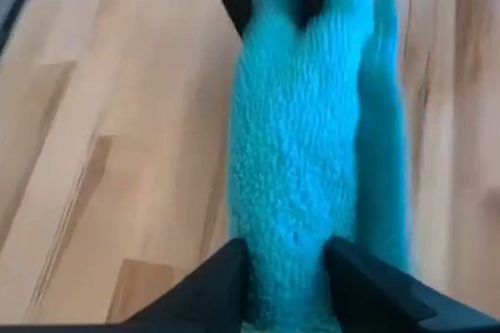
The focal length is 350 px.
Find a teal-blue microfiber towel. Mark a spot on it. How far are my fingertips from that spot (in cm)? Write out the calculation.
Where the fingertips would meet: pixel (290, 252), depth ≈ 10.9 cm
Teal-blue microfiber towel: pixel (318, 167), depth ≈ 10.3 cm
Forward = object depth - fingertip depth = 10.3 - 10.9 = -0.6 cm
Right of the fingertips ≈ 0.8 cm
Down from the fingertips ≈ -2.6 cm
Distance = √(forward² + right² + down²) = √((-0.6)² + 0.8² + (-2.6)²) = 2.8 cm
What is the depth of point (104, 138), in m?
0.194
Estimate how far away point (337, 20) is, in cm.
11.6
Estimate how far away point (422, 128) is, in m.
0.130
